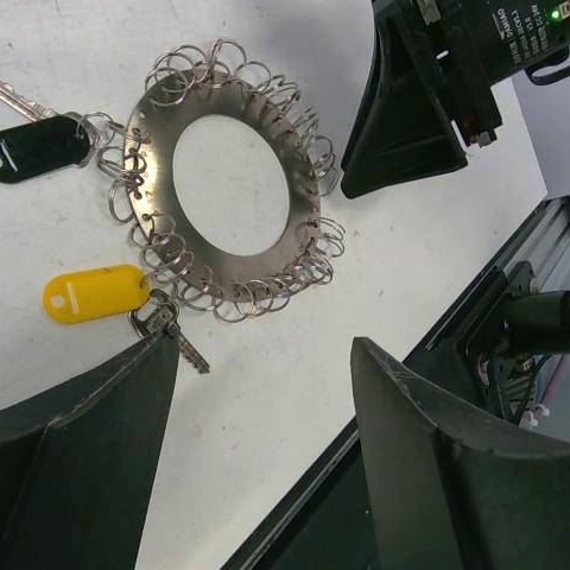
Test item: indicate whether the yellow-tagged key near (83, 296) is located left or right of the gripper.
Hmm, left.
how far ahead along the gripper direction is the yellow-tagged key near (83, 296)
Something like 4.4 centimeters.
